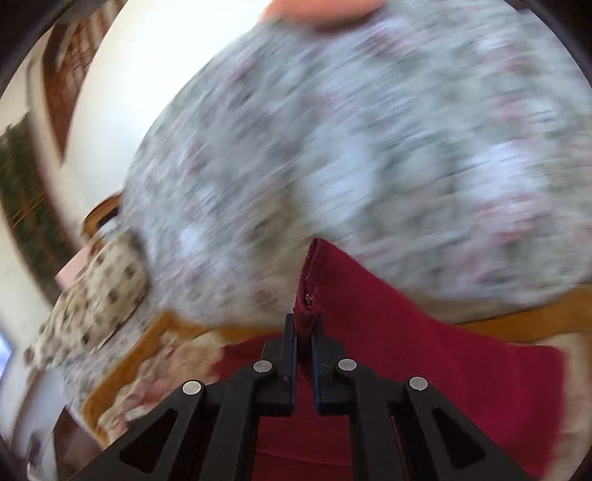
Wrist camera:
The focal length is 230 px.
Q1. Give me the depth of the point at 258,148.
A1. Somewhere near 32.5 centimeters.

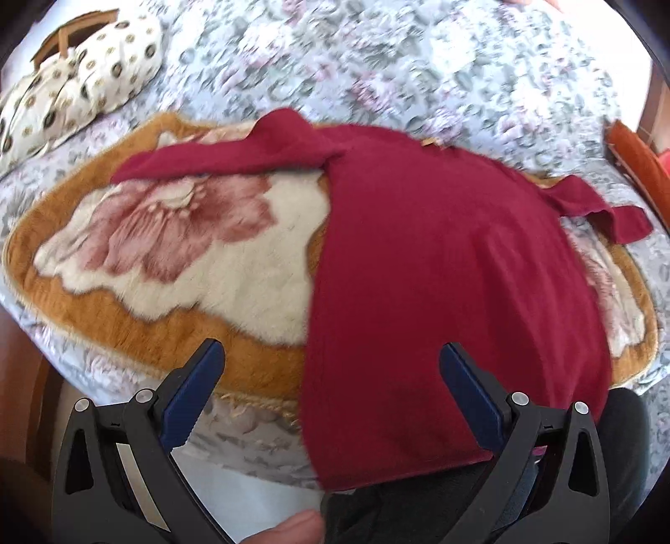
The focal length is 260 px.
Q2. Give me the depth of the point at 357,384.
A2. Somewhere near 14.4 centimeters.

